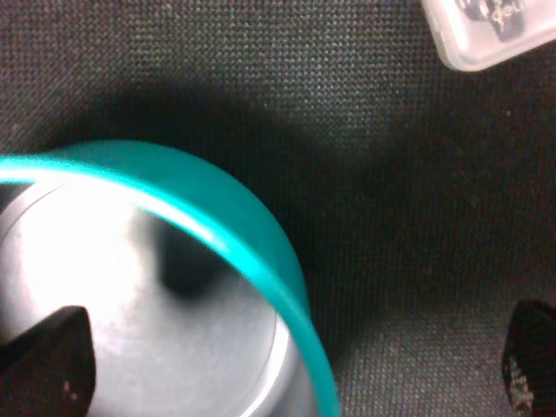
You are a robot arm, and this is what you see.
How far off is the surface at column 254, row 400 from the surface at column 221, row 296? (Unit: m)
0.037 metres

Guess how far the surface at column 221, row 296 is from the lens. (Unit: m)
0.167 metres

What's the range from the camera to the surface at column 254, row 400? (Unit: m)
0.174 metres

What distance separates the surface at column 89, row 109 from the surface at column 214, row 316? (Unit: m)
0.073 metres

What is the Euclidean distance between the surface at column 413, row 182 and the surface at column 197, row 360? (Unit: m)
0.089 metres

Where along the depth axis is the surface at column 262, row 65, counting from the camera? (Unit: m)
0.152 metres

